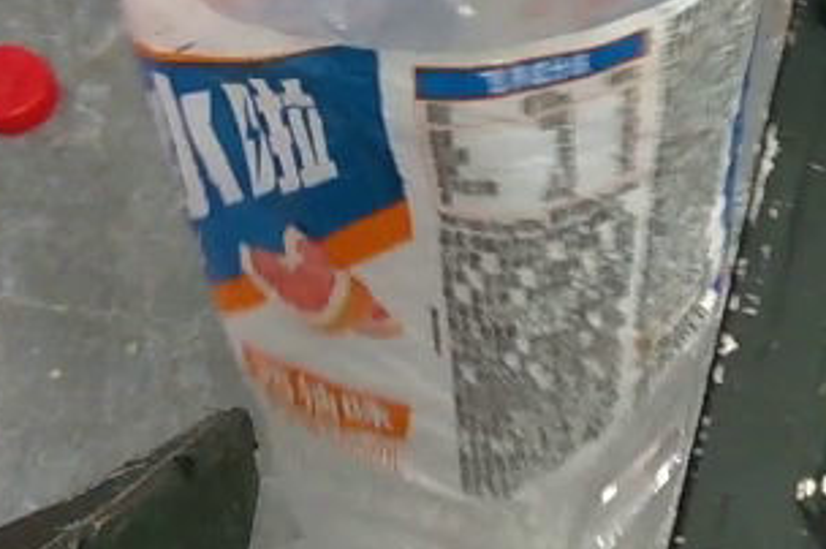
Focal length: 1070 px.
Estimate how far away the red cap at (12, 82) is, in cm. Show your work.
Real size ~ 3.3 cm
Edges: (12, 44), (12, 134)
Apparent size = 134 - 44 = 90 px
Depth = focal length * real size / apparent size = 1070 * 3.3 / 90 = 39.2 cm
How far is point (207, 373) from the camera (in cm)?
36.6
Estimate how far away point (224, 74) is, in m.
0.10
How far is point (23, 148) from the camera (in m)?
0.38
